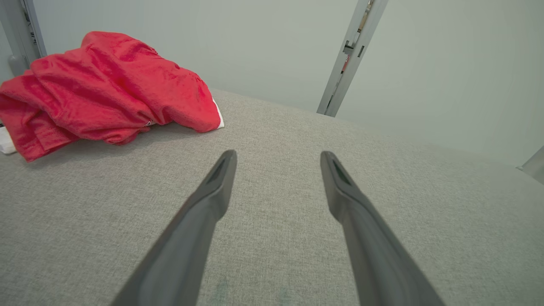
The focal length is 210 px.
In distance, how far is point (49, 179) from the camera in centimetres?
19.0

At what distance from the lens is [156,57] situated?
28.2 cm

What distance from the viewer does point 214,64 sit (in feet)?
2.245

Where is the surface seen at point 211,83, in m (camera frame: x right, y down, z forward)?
(-0.209, -0.220, 0.717)

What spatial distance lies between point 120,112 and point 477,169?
0.627m

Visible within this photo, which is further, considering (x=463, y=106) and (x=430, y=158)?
(x=463, y=106)

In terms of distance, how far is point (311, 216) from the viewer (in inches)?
8.68

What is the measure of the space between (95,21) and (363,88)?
2.944ft

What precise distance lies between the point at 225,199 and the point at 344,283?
0.513 feet

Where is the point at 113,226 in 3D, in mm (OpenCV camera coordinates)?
(-135, 68, 171)

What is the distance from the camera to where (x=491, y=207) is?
0.306 meters

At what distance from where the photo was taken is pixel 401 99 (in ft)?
2.387

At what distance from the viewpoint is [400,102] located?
0.735m

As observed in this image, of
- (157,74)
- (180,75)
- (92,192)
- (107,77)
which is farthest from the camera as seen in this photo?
(180,75)

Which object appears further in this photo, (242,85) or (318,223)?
(242,85)

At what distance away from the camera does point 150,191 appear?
20.3 centimetres

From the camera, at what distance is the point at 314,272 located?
0.178m

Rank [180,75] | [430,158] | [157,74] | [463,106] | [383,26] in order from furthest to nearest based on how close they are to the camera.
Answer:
[463,106]
[383,26]
[430,158]
[180,75]
[157,74]

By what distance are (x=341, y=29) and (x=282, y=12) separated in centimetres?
18.2

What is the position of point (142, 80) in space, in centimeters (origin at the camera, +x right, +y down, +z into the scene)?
(-14.4, -7.3, 22.7)

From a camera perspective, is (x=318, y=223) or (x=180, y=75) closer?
(x=318, y=223)

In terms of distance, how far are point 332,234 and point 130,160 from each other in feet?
0.760

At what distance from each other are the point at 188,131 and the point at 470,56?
0.876m
